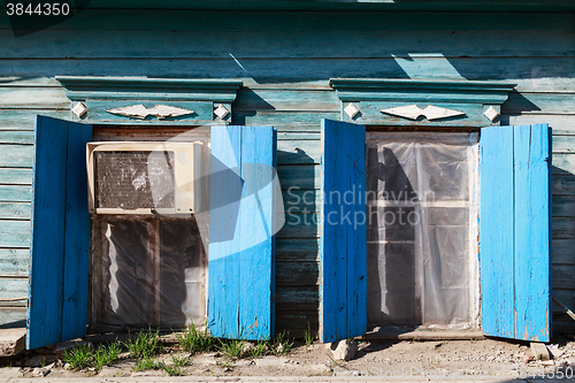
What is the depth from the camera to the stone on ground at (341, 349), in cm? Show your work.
Edges: (326, 348), (357, 348)
Actual size parallel to the image plane ≈ 24.8 cm
Size in pixels = 357 − 326 = 31 px
Focal length ≈ 360 px
Distance = focal length × actual size ÷ size in pixels = 360 × 24.8 ÷ 31 = 288.0 cm
